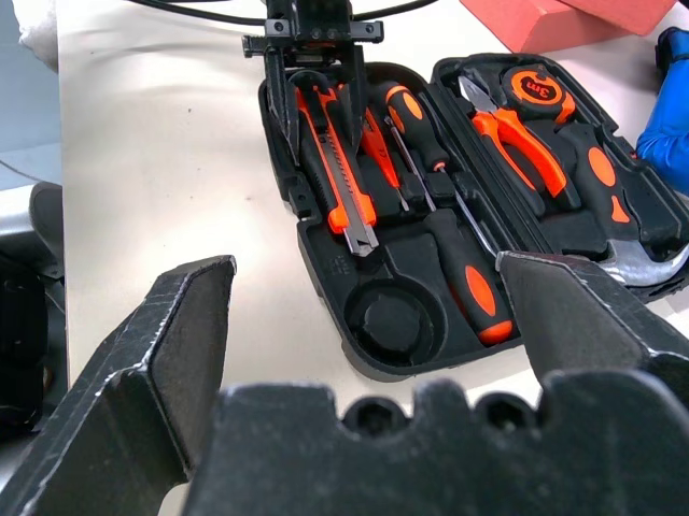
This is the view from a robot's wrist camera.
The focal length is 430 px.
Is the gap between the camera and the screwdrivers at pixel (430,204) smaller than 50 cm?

Yes.

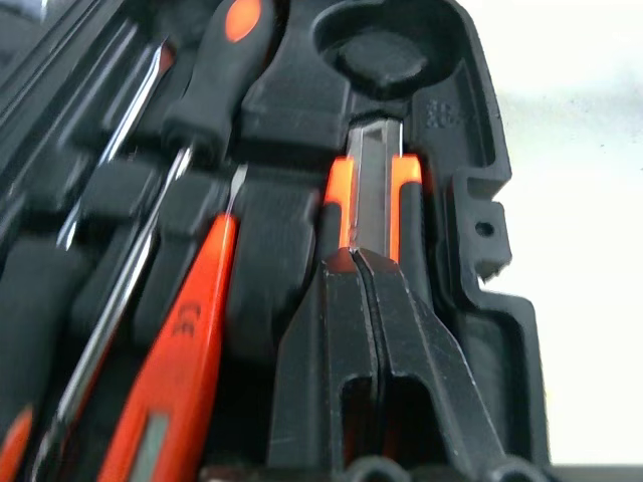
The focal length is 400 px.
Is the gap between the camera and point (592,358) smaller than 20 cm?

Yes.

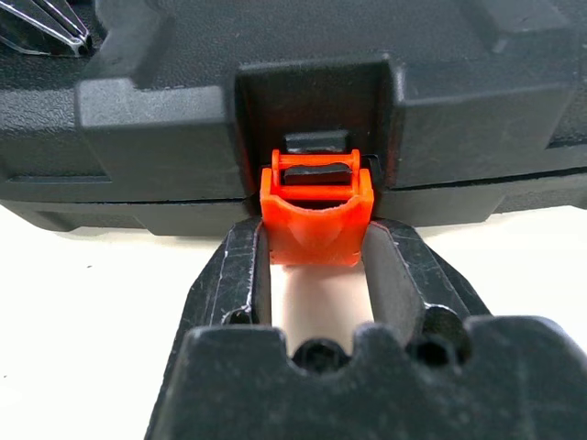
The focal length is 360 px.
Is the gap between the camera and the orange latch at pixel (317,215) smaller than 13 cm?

Yes.

